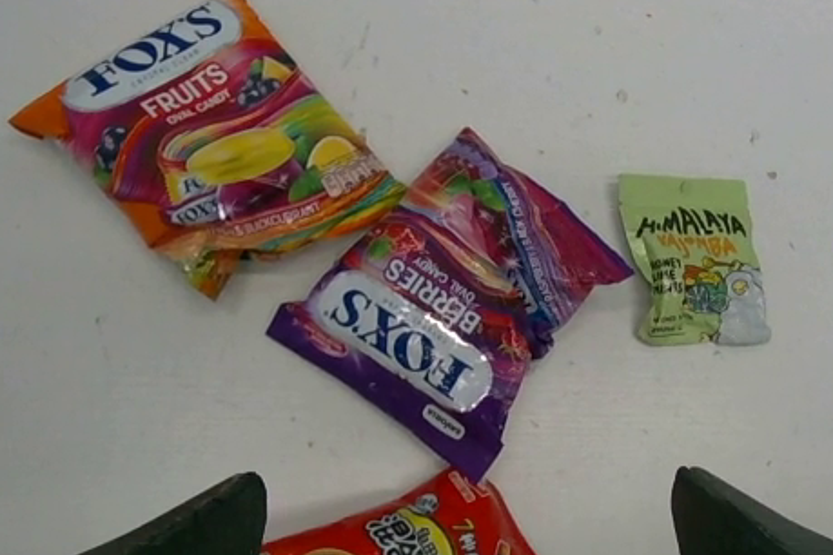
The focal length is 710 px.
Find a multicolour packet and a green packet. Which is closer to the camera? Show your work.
Multicolour packet: at (200, 127), depth ≈ 34.3 cm
Green packet: at (688, 225), depth ≈ 42.3 cm
Compare the depths: 34.3 < 42.3
Closer: multicolour packet
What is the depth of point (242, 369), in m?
0.364
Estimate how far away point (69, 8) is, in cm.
38.2
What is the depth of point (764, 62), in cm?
46.2
